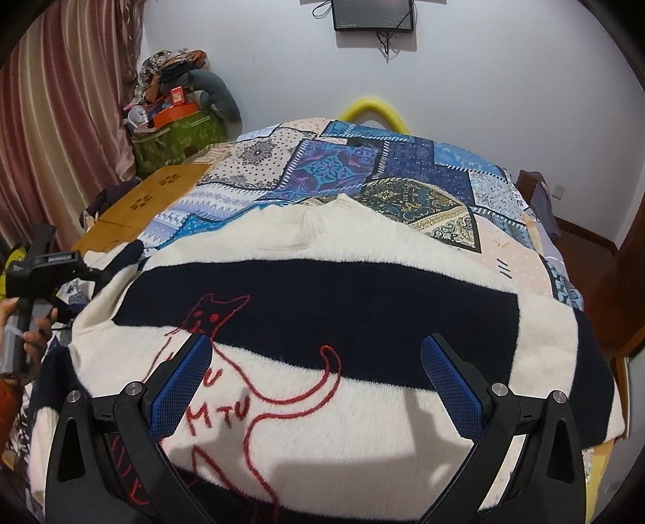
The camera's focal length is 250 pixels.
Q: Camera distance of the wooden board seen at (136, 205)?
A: 0.591 metres.
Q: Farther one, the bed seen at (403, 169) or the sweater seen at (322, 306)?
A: The bed.
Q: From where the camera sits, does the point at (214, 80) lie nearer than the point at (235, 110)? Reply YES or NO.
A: YES.
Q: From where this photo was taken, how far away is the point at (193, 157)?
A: 0.895 metres.
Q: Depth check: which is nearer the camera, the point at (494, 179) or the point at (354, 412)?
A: The point at (354, 412).
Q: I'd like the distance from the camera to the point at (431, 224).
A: 0.257 metres.
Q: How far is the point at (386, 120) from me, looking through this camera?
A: 1.136 metres.
